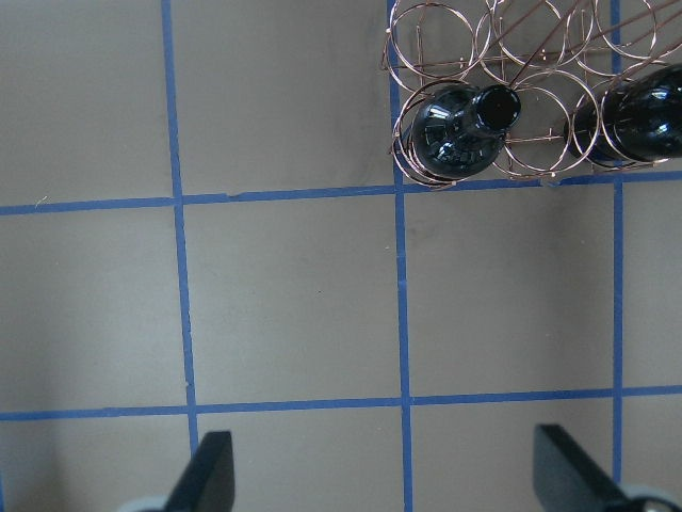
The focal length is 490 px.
> For alignment with the bottle near (463, 146), what lateral step should the arm take (inches)? Tell me briefly.
Maybe 2.9 inches to the right.
> Teleop check — nudging the hand 4 inches forward, would it still be short of the bottle near (463, 146)?
Yes.
